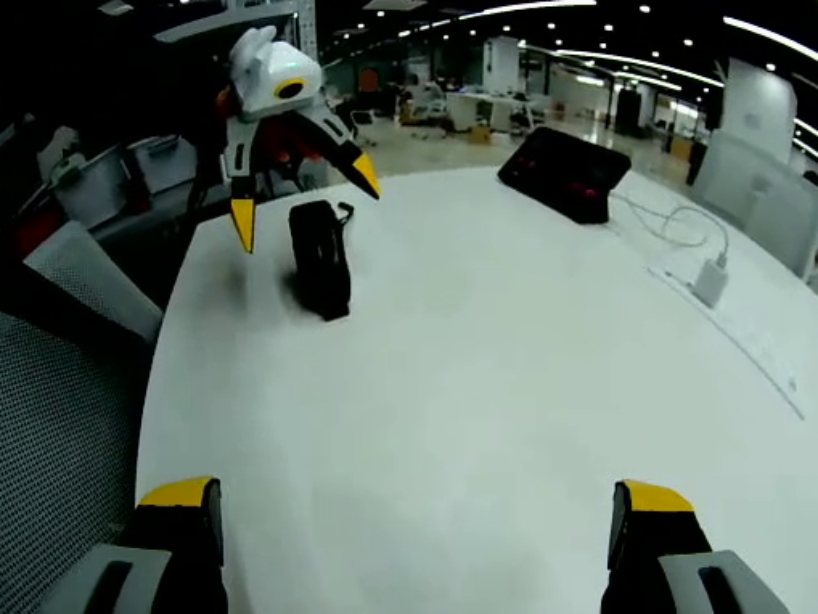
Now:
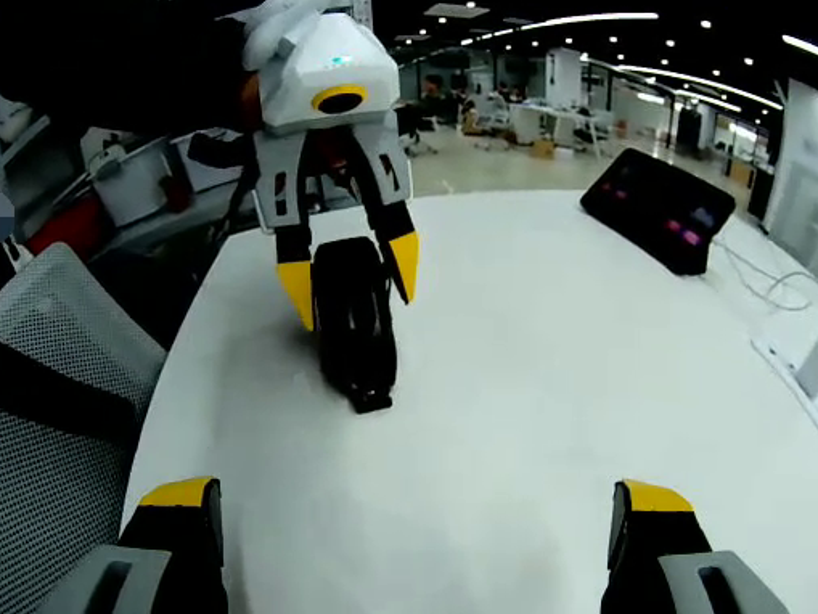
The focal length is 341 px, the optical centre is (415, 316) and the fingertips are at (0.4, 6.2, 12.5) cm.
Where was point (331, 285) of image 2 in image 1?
[302, 228]
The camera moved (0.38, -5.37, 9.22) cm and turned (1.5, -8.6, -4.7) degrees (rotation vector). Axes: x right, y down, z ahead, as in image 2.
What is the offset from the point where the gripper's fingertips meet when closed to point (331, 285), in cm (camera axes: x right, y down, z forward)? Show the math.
In image 1: (302, 228)
Lens distortion: too large to triangulate
Depth by eye: about 21.1 cm
Right of the camera = (x - centre x) * depth / focal length = (331 - 415) * 21.1 / 341 = -5.2 cm
Down from the camera = (y - centre y) * depth / focal length = (285 - 316) * 21.1 / 341 = -1.9 cm
Offset = (right, down, depth) - fingertips = (-5.2, -1.9, 21.1) - (0.4, 6.2, 12.5) = (-5.6, -8.1, 8.6) cm
Between the fingers? no
